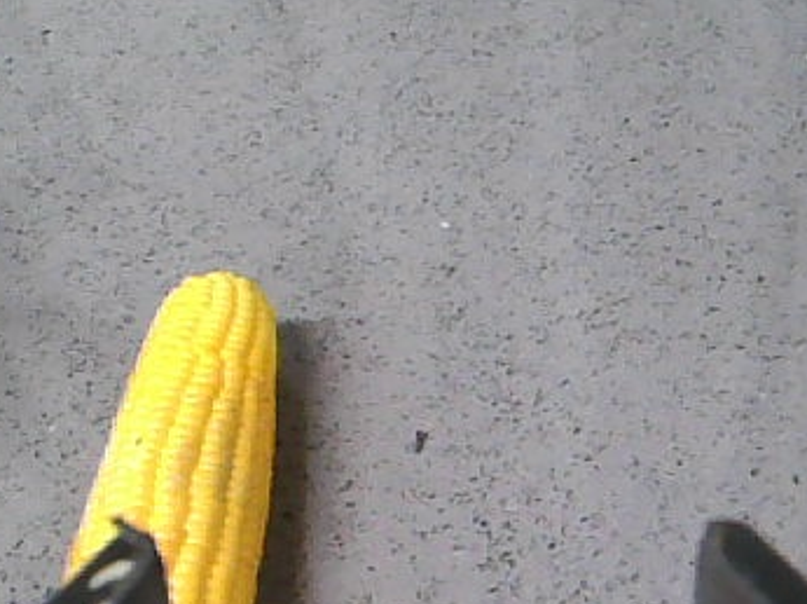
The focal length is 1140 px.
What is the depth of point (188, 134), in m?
0.48
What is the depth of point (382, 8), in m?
0.53
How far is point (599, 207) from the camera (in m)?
0.42
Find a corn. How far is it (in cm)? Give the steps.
Pixel: (202, 436)
Endpoints: (81, 521), (264, 550)
Apparent size = √((264 − 81)² + (550 − 521)²) = 185 px
Physical size ≈ 4.9 cm
Distance from the camera = focal length × physical size ÷ apparent size = 1140 × 4.9 ÷ 185 = 30.2 cm
